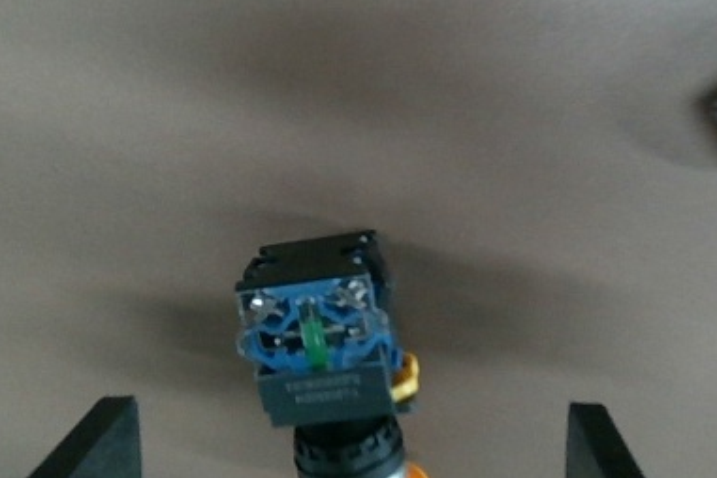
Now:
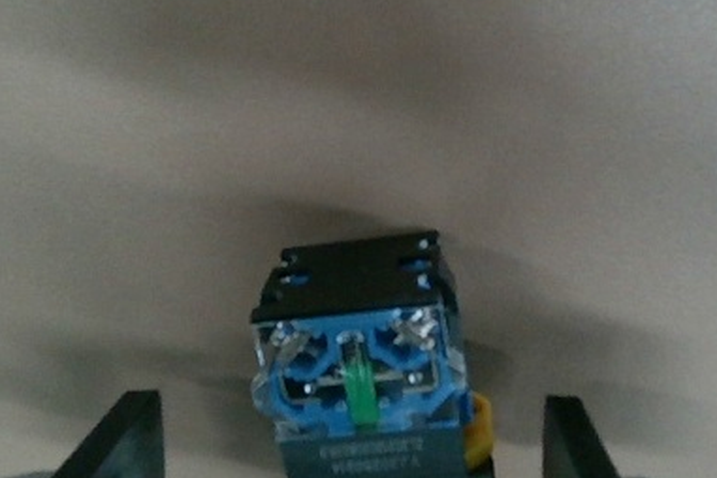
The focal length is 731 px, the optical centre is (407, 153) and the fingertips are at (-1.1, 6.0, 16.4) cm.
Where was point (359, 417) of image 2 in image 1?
[314, 361]
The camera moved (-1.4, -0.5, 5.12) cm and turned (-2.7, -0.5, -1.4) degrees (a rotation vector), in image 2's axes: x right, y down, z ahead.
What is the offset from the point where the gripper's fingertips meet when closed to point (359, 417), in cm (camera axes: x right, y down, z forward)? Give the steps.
Same point in image 1: (314, 361)
Lens distortion: small
Corrected for the turn = (314, 361) rotated by (2.7, 0.5, 1.4) degrees = (317, 322)
Shift in y = 322 - 417 = -95 px
Pixels from centre = 322 - 153 = 169 px
Depth = (focal length * move down - pixels from centre * move ahead) / shift = (731 * (-0.5) - 169 * 5.12) / (-95) = (-365.5 - 865.28) / (-95) = -1230.78 / (-95) = 13.0 cm
Right of the camera = (x - centre x) * depth / focal length = (359 - 407) * 13.0 / 731 = -0.9 cm
Down from the camera = (y - centre y) * depth / focal length = (417 - 153) * 13.0 / 731 = 4.7 cm
Offset = (right, down, depth) - fingertips = (-0.9, 4.7, 13.0) - (-1.1, 6.0, 16.4) = (0.2, -1.3, -3.4) cm
If I closed now, would that point be between the fingertips? maybe
